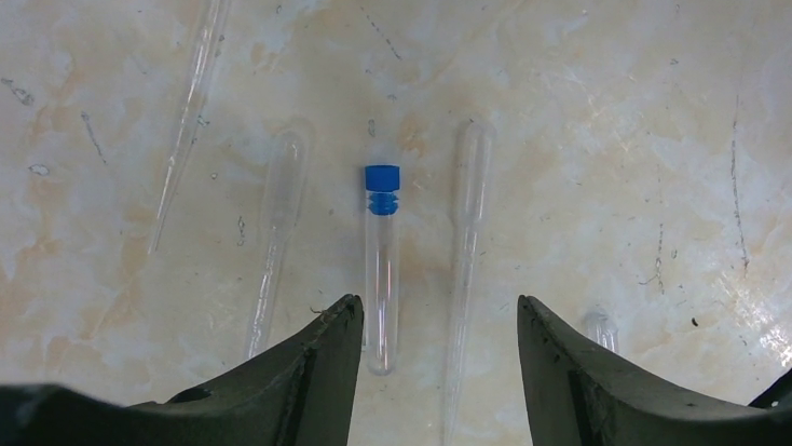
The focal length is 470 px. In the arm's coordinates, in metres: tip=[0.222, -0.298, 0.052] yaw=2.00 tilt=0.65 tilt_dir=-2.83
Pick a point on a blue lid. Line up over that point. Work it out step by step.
Blue lid: at (382, 174)
Spot straight below the gripper: (430, 273)
Offset right in the picture ≈ -0.018 m
Offset up in the picture ≈ 0.040 m
Picture right, in the arm's axes = (cos(yaw), sin(yaw)) = (cos(2.00), sin(2.00)) = (-0.416, 0.909)
Picture up, in the arm's axes = (-sin(yaw), cos(yaw)) = (-0.909, -0.416)
Move = offset right × picture right + offset up × picture up = -0.018 × (-0.416, 0.909) + 0.040 × (-0.909, -0.416) = (-0.029, -0.033) m
Goal = tip + move = (0.222, -0.298) + (-0.029, -0.033) = (0.193, -0.331) m
Length of the move = √((-0.029)² + (-0.033)²) = 0.044 m
Lined up already (within 0.02 m)? 0.044 ≥ 0.02, so no
